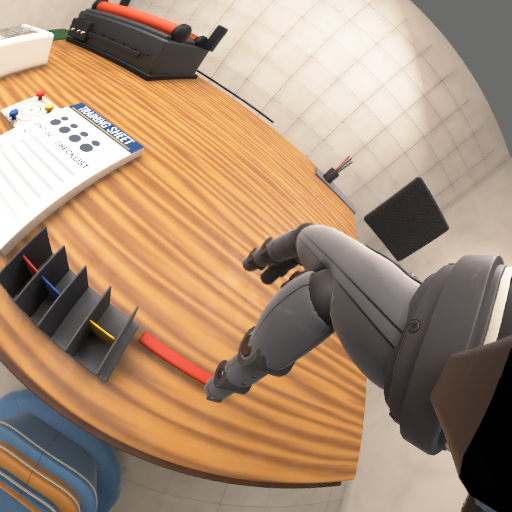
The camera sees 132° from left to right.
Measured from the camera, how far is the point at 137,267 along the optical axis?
359mm

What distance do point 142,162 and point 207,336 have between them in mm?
447

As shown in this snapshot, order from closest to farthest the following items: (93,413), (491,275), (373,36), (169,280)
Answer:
1. (491,275)
2. (93,413)
3. (169,280)
4. (373,36)

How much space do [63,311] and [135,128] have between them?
564 millimetres

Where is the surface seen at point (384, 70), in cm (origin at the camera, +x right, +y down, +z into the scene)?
(115.7, -167.0, 126.6)

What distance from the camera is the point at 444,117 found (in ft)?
4.29

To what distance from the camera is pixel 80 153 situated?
0.34 m

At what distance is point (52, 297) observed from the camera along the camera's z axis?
23.1 cm

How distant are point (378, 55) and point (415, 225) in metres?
1.58

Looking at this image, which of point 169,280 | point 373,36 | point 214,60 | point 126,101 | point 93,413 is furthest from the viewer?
point 214,60

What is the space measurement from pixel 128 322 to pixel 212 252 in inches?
10.70

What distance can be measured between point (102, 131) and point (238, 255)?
485 millimetres

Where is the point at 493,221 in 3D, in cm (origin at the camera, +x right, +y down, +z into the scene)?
(223.9, -32.5, 121.5)

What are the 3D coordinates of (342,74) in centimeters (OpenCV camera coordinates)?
(76.8, -161.2, 140.8)

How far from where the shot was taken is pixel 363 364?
0.06m

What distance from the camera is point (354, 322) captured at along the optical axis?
0.06 m

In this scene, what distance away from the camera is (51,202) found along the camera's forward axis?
26.8 centimetres

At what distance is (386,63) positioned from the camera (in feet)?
3.97

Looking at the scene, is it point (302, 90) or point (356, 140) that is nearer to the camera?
point (302, 90)

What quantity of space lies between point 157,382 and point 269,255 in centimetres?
27.7

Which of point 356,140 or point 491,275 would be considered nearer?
point 491,275

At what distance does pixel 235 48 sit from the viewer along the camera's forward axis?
1470mm

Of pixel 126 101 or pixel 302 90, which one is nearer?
pixel 126 101
